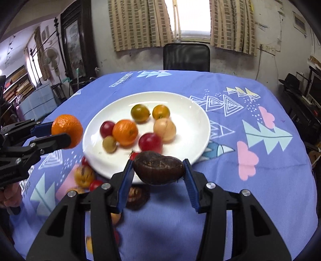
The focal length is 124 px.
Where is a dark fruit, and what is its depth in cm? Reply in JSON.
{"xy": [158, 167], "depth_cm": 9.9}
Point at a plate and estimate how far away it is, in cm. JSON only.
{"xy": [190, 124], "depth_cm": 25.3}
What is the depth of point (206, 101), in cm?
32.4
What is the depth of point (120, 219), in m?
0.14
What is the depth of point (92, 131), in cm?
24.2
